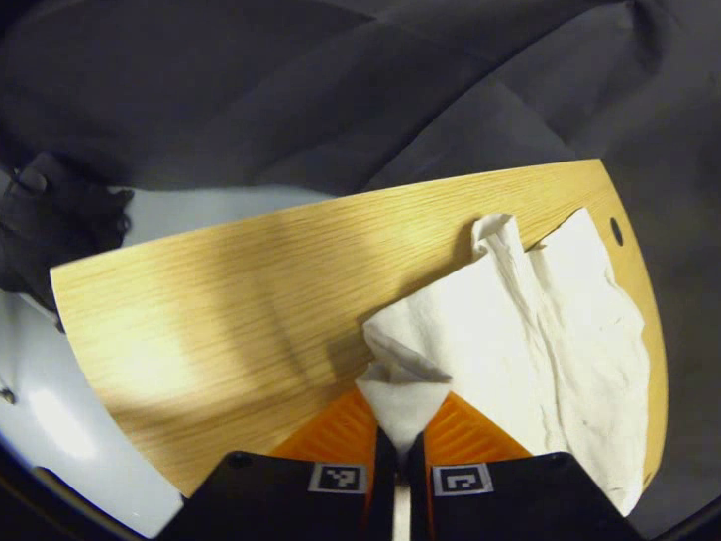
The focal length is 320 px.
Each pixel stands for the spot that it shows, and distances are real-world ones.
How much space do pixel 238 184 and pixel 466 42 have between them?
2.129 feet

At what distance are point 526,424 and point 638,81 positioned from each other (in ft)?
2.13

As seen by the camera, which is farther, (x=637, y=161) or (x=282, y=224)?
(x=637, y=161)

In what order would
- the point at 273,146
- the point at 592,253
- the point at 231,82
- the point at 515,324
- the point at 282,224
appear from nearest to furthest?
1. the point at 282,224
2. the point at 515,324
3. the point at 592,253
4. the point at 231,82
5. the point at 273,146

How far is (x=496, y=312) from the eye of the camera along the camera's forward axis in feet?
0.64

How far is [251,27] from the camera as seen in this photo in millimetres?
293

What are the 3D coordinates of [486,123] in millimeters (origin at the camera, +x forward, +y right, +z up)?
(512, 238, 321)

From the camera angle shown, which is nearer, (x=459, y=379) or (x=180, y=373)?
(x=180, y=373)

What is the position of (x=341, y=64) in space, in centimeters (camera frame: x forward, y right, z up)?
(40.3, -4.2, 36.6)

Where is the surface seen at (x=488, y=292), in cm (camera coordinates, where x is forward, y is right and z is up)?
(19.4, 8.3, -1.8)

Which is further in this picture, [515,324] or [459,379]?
[515,324]

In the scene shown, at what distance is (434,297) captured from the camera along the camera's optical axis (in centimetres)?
17.1

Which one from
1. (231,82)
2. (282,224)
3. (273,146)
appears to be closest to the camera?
(282,224)

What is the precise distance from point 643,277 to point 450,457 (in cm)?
68.1

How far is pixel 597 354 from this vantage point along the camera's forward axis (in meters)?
0.26

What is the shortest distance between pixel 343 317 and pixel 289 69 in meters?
0.47

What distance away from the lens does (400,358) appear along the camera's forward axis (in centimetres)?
14.8

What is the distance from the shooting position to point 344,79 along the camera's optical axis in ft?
1.43

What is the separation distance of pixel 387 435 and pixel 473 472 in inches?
1.33

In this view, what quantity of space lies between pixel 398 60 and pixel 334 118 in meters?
0.18

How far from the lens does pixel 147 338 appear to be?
4.44 inches

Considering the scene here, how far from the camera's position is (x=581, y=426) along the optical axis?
0.22 meters

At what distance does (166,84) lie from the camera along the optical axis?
14.15 inches
